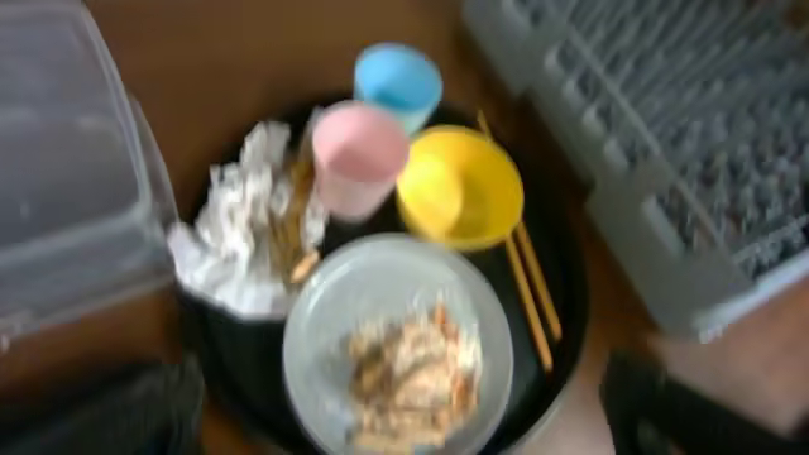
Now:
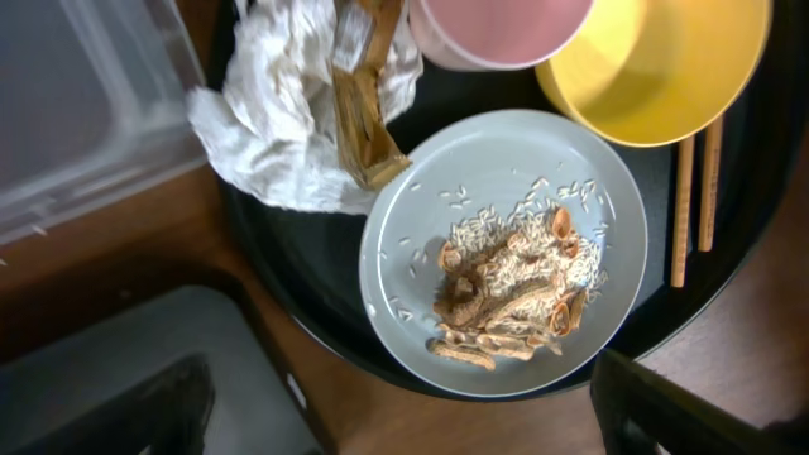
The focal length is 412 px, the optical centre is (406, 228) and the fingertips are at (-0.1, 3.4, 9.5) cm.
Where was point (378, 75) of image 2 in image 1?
[299, 220]
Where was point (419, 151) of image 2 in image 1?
[327, 266]
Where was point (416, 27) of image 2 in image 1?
[323, 194]
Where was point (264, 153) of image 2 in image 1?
[217, 264]
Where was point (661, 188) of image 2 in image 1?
[510, 296]
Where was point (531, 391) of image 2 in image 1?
out of view
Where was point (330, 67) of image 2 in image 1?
[268, 211]
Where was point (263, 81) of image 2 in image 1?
[224, 215]
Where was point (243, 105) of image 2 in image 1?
[207, 230]
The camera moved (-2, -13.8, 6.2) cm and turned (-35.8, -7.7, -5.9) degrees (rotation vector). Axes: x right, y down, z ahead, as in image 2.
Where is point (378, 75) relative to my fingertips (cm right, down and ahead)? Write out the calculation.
In image 1: (299, 220)
Lens distortion: small
With the camera's turn undone = (299, 220) rotated by (35.8, 7.7, 5.9) degrees = (356, -88)
Shift in y = -88 - 75 = -163 px
Pixels from centre = -88 - 228 = -316 px
Depth = (focal length * move down - pixels from centre * move ahead) / shift = (412 * (-13.8) - (-316) * 6.2) / (-163) = (-5685.6 - (-1959.2)) / (-163) = -3726.4 / (-163) = 22.9 cm
Right of the camera = (x - centre x) * depth / focal length = (378 - 406) * 22.9 / 412 = -1.6 cm
Down from the camera = (y - centre y) * depth / focal length = (75 - 228) * 22.9 / 412 = -8.5 cm
From the fingertips = (right, down, depth) - fingertips = (-1.6, -8.5, 22.9) - (-0.1, 3.4, 9.5) = (-1.5, -11.9, 13.4) cm
If I closed now, would that point be between the fingertips? no
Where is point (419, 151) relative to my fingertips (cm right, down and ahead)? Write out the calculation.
In image 1: (327, 266)
Lens distortion: small
With the camera's turn undone = (327, 266) rotated by (35.8, 7.7, 5.9) degrees = (388, -20)
Shift in y = -20 - 151 = -171 px
Pixels from centre = -20 - 228 = -248 px
Depth = (focal length * move down - pixels from centre * move ahead) / shift = (412 * (-13.8) - (-248) * 6.2) / (-171) = (-5685.6 - (-1537.6)) / (-171) = -4148 / (-171) = 24.3 cm
Right of the camera = (x - centre x) * depth / focal length = (419 - 406) * 24.3 / 412 = 0.8 cm
Down from the camera = (y - centre y) * depth / focal length = (151 - 228) * 24.3 / 412 = -4.5 cm
From the fingertips = (right, down, depth) - fingertips = (0.8, -4.5, 24.3) - (-0.1, 3.4, 9.5) = (0.9, -7.9, 14.8) cm
If I closed now, would that point be between the fingertips? no
